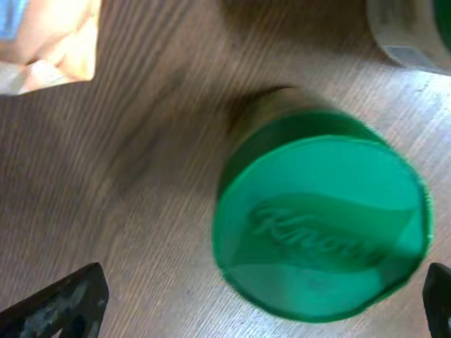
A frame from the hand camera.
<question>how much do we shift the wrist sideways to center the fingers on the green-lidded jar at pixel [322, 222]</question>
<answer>right 16 millimeters</answer>
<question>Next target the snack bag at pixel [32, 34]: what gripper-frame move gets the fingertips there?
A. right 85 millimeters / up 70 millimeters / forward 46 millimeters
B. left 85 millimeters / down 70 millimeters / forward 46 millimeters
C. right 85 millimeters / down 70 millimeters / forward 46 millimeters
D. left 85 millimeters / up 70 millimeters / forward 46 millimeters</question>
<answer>D</answer>
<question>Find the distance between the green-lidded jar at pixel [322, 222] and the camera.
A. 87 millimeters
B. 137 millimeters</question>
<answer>A</answer>
